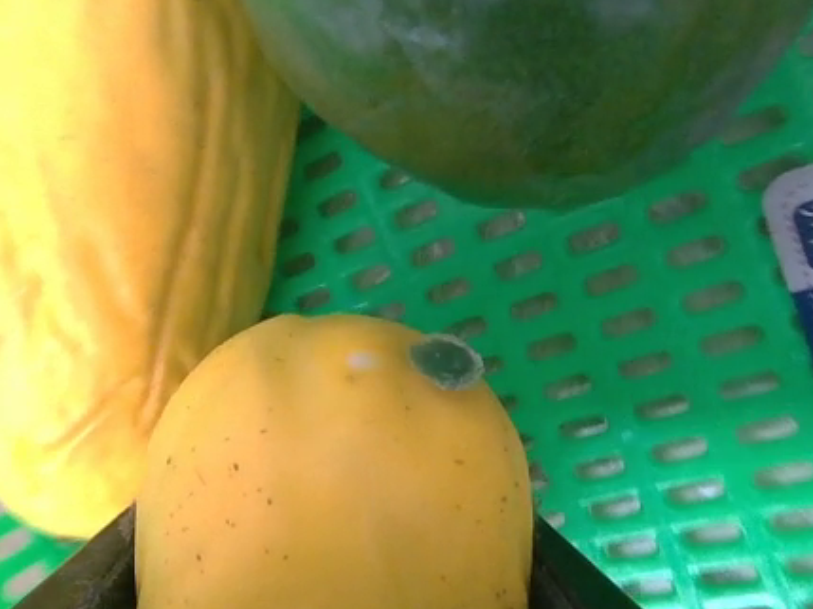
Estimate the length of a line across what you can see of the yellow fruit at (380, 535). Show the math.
Real span ≈ 4.0 cm
Edges: (137, 535), (531, 535)
Span in the image = 531 - 137 = 394 px
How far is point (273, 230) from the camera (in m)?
0.12
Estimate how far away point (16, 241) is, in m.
0.09
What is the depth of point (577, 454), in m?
0.12
